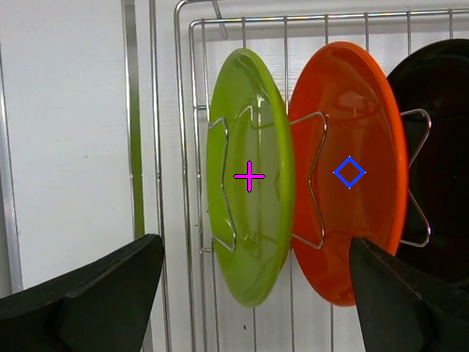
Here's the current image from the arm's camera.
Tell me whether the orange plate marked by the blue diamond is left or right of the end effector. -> Right.
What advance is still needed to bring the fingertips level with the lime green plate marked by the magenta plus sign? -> 5.2 centimeters.
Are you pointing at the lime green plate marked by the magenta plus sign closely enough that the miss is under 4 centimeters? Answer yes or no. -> Yes.
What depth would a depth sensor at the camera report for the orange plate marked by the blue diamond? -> 19.6 centimeters.
